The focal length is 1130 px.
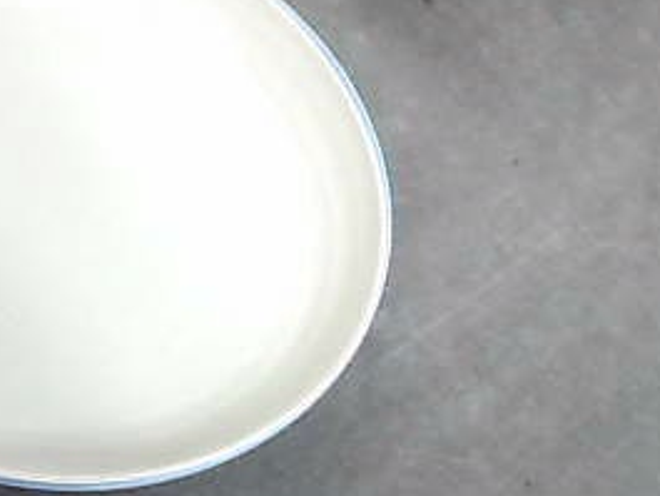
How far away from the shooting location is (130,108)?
393 millimetres

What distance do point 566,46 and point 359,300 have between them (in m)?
0.183

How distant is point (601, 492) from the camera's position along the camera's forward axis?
39.7 centimetres

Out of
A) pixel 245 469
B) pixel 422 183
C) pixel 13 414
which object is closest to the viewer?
pixel 13 414

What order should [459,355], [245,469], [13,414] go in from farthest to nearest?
[459,355]
[245,469]
[13,414]

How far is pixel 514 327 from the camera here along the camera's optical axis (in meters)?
0.416

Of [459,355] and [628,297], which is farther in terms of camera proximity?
[628,297]

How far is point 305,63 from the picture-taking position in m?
0.410

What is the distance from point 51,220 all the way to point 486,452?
0.540ft

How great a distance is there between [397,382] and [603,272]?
105 mm

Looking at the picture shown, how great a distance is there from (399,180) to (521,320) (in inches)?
2.76

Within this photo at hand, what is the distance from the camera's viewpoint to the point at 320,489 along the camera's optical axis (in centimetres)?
36.6

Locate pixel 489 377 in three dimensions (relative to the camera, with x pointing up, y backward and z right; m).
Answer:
(-0.047, -0.404, 0.057)

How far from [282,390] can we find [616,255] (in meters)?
0.167

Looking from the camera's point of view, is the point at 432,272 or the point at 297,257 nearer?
the point at 297,257

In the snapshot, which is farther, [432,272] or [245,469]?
[432,272]

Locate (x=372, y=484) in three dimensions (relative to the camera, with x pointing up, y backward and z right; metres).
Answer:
(-0.079, -0.372, 0.014)

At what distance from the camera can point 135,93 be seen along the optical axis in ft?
1.298

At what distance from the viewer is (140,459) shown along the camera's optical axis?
0.329 meters

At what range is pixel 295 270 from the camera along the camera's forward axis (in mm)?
382

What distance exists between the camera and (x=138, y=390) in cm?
35.0

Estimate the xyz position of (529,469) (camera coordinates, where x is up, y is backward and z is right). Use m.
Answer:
(-0.078, -0.392, 0.070)

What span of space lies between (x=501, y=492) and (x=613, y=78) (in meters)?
0.199
